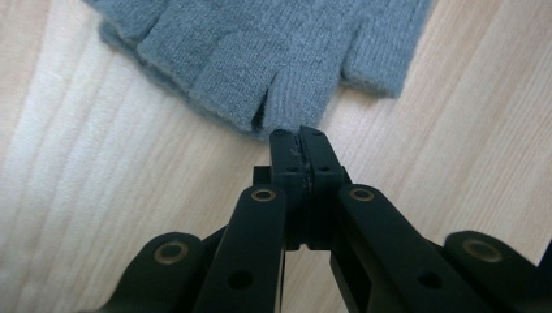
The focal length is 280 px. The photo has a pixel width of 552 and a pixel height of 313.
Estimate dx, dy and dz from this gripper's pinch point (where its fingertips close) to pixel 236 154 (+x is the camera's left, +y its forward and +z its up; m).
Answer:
(0.022, 0.014, -0.004)

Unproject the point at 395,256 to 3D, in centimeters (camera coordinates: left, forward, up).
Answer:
(-2.4, 5.6, -2.0)

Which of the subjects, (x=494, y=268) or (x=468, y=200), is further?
(x=468, y=200)

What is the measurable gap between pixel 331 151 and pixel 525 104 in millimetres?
116

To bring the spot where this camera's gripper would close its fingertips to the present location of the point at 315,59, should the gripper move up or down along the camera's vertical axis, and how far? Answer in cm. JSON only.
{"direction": "up", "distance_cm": 3.6}

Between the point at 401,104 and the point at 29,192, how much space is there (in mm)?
162

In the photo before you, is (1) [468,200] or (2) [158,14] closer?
(2) [158,14]

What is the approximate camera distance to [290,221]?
8.6 cm

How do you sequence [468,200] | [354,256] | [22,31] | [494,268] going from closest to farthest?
[494,268] → [354,256] → [22,31] → [468,200]

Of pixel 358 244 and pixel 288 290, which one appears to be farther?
pixel 288 290

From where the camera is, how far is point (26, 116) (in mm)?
112

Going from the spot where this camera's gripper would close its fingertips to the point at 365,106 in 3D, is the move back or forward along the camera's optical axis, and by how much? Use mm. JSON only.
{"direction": "forward", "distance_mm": 20}

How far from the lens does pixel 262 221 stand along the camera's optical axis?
67mm

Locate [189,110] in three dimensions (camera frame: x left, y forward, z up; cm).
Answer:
(3.7, 11.9, 2.0)

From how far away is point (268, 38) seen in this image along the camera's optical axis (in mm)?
116

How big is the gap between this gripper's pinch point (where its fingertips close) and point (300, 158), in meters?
0.019

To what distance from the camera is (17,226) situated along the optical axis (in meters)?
0.112

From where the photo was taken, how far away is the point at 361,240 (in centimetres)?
6.3

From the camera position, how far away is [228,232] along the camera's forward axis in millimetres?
63

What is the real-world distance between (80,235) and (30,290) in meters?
0.028

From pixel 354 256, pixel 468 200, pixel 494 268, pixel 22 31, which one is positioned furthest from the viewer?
pixel 468 200

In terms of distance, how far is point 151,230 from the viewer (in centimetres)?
11.8

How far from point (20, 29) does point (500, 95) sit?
21.2cm

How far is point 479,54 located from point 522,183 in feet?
0.220

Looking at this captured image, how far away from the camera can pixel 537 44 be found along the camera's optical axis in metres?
0.137

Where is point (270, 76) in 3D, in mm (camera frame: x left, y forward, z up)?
(2, 116, 33)

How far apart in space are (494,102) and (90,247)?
194 millimetres
